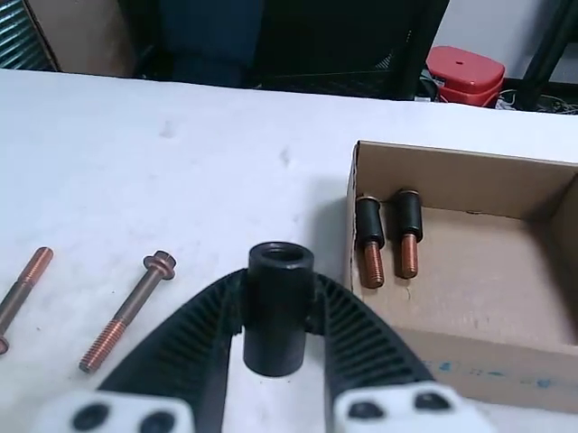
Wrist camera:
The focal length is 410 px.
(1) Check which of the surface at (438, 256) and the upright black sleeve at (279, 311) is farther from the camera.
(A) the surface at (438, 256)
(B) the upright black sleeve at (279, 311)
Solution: (A) the surface at (438, 256)
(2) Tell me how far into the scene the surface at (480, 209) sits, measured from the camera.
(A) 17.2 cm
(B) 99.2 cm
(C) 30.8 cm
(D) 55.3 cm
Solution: (C) 30.8 cm
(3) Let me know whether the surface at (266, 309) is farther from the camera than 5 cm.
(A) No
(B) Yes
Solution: (B) Yes
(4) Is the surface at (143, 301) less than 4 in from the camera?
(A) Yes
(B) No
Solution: (B) No
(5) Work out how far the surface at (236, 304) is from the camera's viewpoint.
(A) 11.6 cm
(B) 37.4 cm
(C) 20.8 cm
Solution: (A) 11.6 cm
